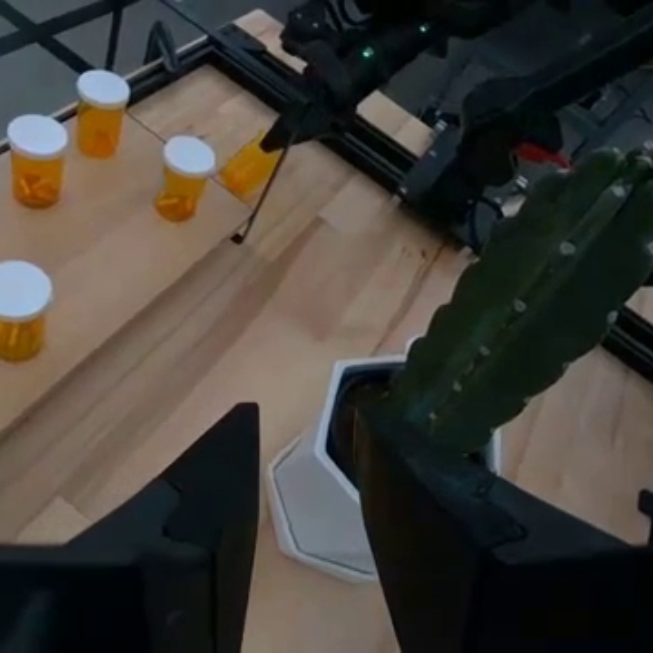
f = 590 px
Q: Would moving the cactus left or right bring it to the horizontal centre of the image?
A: left
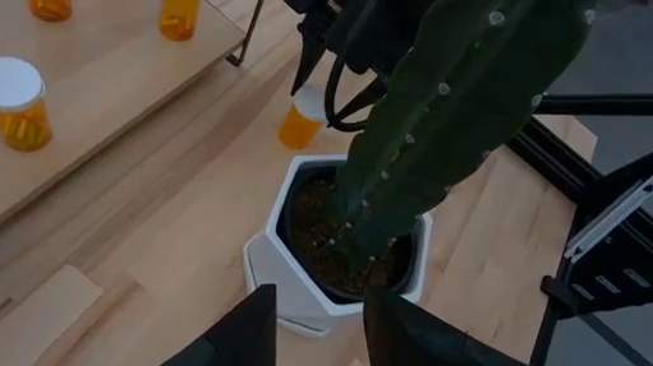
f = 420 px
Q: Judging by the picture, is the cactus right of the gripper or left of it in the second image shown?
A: right
